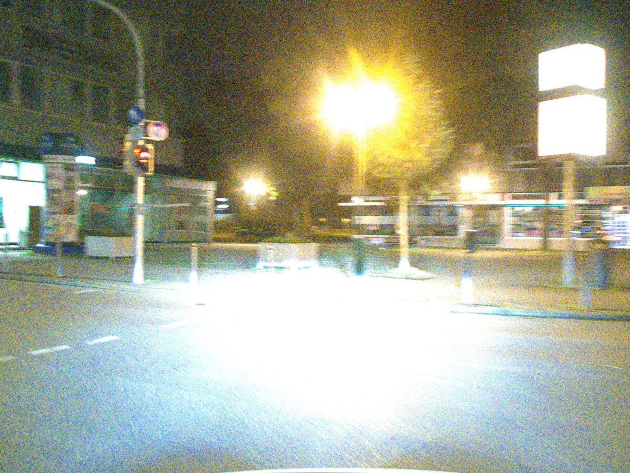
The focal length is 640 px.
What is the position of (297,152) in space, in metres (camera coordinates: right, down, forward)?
(-0.94, -4.38, 34.70)

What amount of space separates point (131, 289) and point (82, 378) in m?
7.07

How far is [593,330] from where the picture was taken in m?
9.21

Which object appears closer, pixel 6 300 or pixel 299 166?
pixel 6 300

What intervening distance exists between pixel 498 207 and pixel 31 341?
38.4 m

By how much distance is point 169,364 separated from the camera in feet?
22.1

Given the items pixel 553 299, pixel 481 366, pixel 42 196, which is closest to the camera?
pixel 481 366

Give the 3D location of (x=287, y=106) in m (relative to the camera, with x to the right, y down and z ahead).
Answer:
(-1.46, -6.61, 33.85)

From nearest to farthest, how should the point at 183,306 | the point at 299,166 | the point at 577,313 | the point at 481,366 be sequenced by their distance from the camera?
the point at 481,366, the point at 577,313, the point at 183,306, the point at 299,166

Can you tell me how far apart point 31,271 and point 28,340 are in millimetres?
8779

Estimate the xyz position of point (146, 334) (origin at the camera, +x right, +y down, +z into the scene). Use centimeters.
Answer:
(-223, 124, 842)

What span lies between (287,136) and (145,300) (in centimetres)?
2509

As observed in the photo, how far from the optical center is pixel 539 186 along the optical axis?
36.0 metres

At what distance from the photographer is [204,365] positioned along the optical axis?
6672 mm

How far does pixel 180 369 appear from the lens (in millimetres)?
6439

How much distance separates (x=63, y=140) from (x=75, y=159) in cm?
71

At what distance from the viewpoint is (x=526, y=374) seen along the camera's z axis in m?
6.54

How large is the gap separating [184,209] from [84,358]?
2845cm

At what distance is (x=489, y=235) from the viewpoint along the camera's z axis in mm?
39229

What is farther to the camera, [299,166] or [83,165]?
[299,166]

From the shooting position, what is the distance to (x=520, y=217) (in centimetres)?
3753

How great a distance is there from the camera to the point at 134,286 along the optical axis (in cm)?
1327

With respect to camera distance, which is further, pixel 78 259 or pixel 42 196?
pixel 42 196
